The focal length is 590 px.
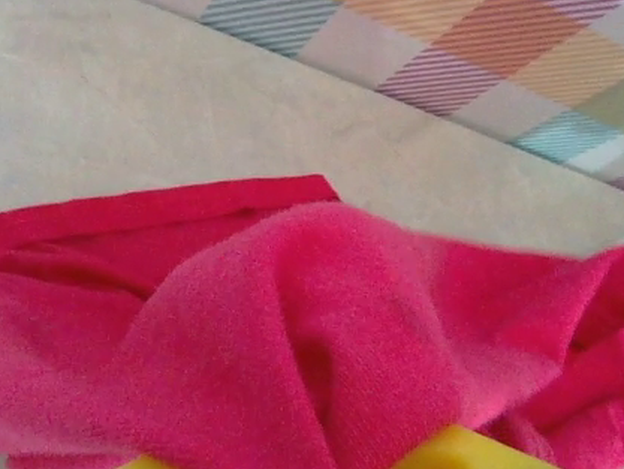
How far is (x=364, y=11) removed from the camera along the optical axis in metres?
0.448

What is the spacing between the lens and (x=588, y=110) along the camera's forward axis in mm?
560

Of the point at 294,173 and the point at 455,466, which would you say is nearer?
the point at 455,466

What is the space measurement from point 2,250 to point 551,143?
0.532 meters

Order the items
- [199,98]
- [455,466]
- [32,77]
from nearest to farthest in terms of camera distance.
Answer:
[455,466]
[32,77]
[199,98]

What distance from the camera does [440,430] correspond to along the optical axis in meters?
0.075

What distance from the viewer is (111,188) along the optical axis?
399 mm

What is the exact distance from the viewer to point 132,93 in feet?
1.389

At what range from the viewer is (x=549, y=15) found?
17.30 inches

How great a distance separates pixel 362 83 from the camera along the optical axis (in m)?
0.538

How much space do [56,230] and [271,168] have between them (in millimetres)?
168

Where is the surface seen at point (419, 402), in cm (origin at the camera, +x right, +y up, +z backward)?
(1.4, -2.2, -7.8)

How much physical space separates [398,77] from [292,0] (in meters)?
0.133

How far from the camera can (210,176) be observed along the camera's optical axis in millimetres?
437

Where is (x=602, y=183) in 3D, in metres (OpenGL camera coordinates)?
(0.348, 0.061, -0.691)

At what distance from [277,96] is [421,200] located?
16.2cm

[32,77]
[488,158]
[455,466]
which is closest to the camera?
[455,466]

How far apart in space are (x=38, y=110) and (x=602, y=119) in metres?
0.509

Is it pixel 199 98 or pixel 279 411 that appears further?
pixel 199 98

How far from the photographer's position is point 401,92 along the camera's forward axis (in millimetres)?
548

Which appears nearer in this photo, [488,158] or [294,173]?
[294,173]

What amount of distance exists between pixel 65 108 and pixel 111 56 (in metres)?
0.055

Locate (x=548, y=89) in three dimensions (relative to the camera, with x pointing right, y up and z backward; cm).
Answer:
(21.9, 13.4, -53.1)
